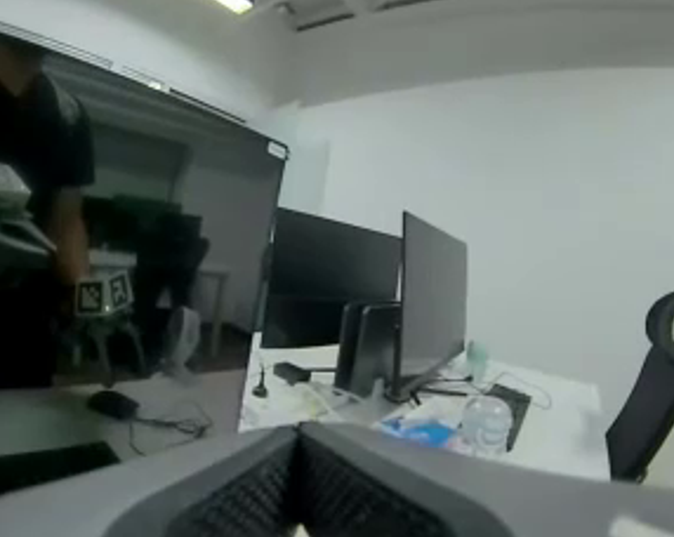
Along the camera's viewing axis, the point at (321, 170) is 3.058 meters out.
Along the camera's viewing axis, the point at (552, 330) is 1.986 meters out.
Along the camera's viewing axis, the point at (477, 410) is 0.480 meters out.
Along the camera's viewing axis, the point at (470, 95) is 2.387 meters out.
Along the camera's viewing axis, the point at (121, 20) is 2.046 meters out.
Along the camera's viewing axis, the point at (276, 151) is 0.339 meters out.
